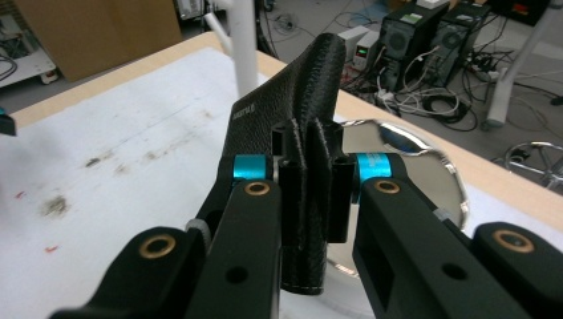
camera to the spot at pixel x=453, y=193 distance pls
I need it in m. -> Approx. 0.202m
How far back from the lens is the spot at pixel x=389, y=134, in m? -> Approx. 0.230m
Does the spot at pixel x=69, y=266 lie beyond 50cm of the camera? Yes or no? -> No
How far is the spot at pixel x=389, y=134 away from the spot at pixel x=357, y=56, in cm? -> Approx. 154.1cm
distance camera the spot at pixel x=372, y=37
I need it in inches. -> Approx. 64.5in
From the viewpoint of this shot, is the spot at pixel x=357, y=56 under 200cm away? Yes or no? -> Yes
